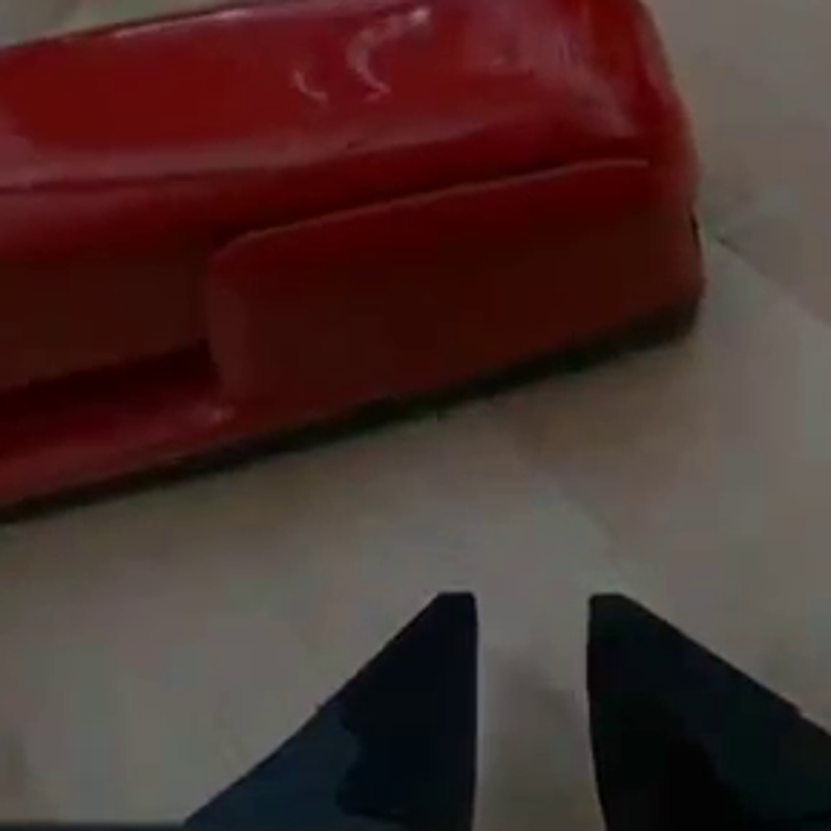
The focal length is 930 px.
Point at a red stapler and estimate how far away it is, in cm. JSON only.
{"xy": [12, 274], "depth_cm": 11.1}
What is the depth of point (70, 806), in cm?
13.7
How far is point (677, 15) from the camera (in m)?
0.156
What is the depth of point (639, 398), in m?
0.137
